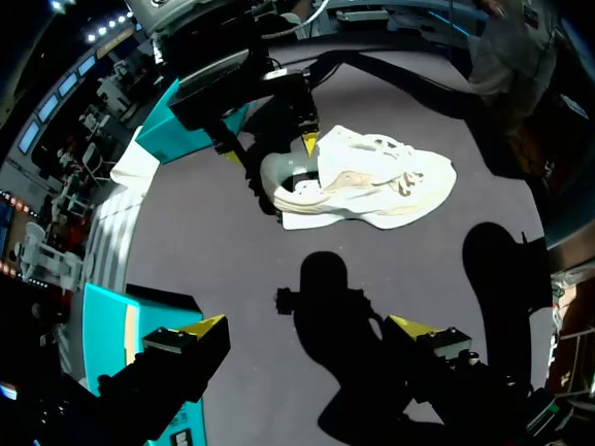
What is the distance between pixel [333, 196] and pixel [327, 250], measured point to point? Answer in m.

My estimate is 0.093 meters.

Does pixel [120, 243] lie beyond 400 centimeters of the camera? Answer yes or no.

no

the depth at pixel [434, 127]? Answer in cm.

The camera is 35.1 centimeters from pixel [434, 127].

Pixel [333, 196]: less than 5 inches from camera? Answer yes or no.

no

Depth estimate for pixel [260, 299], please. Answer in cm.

32.5 centimeters from the camera.

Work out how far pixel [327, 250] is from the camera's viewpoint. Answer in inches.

12.7 inches from the camera.

